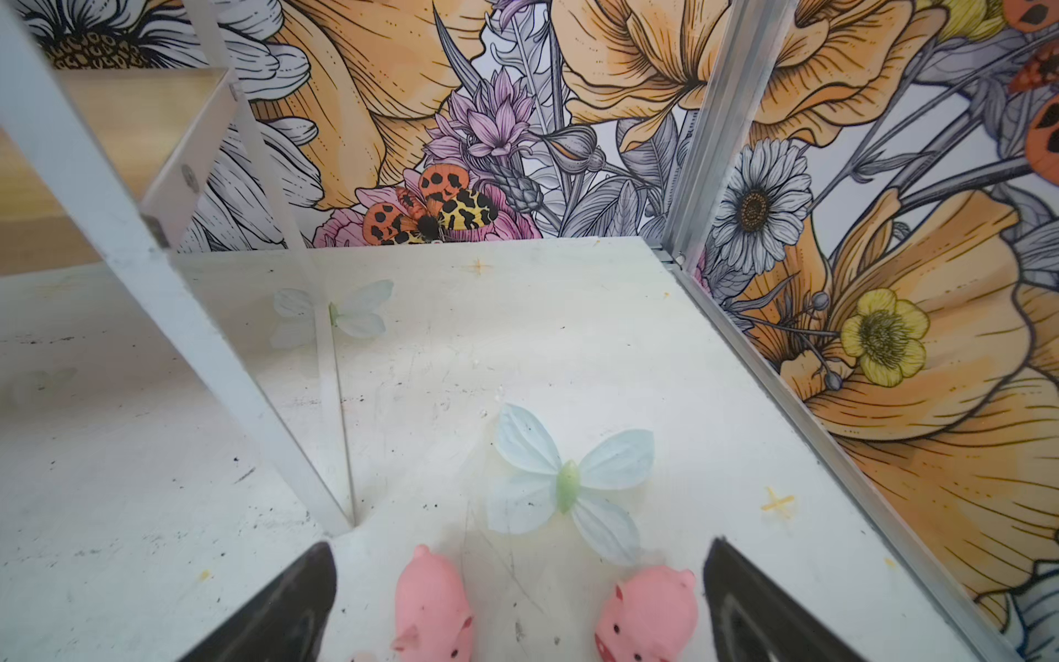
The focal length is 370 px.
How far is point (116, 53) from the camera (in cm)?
30.1
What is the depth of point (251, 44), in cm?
31.0
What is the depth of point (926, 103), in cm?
23.6
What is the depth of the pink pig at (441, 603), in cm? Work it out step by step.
True size ≈ 3.0 cm
Opposite edges: (395, 603), (468, 603)
Apparent size = 468 − 395 = 73 px
Depth = focal length × true size / apparent size = 370 × 3.0 / 73 = 15.2 cm
